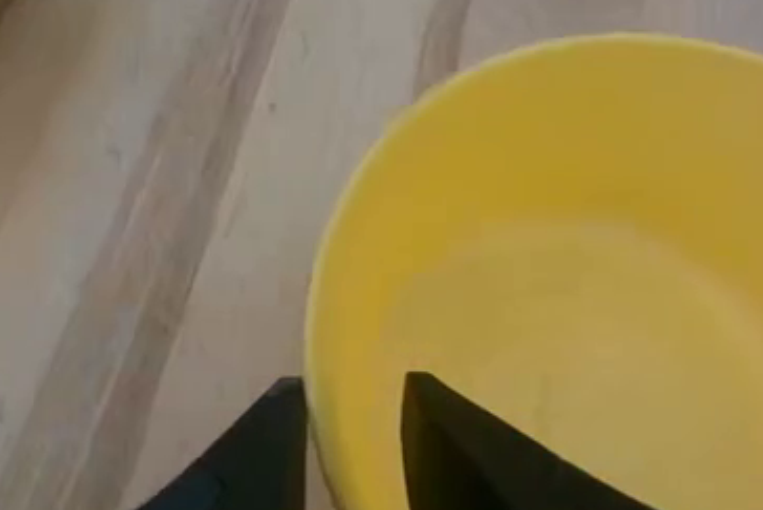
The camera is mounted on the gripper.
The sideways and vertical offset from the gripper's axis to the yellow bowl at pixel (636, 246) is 2.6 inches right and 0.5 inches up.
